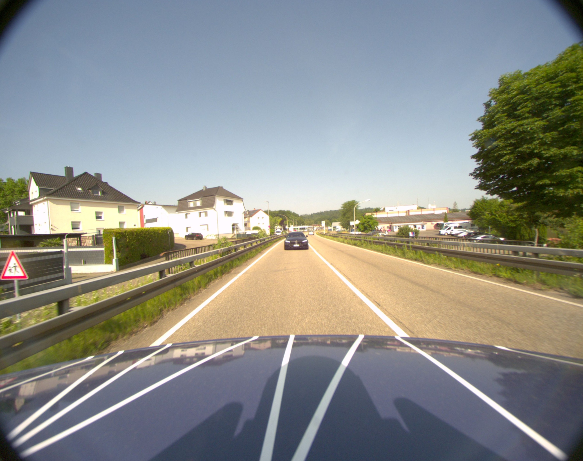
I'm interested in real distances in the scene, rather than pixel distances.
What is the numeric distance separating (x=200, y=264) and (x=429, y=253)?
32.4ft

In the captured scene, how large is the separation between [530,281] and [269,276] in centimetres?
724

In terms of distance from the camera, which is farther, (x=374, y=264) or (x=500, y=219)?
(x=500, y=219)

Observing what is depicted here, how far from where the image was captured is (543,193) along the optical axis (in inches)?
465

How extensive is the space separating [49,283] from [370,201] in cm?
2806

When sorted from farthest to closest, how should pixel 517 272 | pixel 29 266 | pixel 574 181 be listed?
pixel 29 266, pixel 574 181, pixel 517 272

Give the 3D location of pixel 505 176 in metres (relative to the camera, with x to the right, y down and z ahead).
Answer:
(12.05, -3.18, 11.57)

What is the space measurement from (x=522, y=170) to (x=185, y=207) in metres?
54.4

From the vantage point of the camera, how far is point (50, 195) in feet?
90.1

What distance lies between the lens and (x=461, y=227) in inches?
1889

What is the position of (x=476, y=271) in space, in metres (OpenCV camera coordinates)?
(5.96, 1.26, 6.62)

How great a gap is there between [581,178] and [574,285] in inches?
361

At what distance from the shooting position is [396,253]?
11367 mm

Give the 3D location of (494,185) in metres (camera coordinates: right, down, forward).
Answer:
(13.35, -3.09, 13.53)

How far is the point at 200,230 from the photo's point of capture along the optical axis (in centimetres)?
4781

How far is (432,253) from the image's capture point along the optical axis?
31.6 ft

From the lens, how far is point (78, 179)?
31810 millimetres

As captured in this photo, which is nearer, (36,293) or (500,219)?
(36,293)

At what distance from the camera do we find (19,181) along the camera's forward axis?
154 feet

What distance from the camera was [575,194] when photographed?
33.5 feet

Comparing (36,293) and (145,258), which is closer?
(36,293)

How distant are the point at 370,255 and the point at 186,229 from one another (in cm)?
4749

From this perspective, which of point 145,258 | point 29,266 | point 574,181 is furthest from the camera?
point 145,258
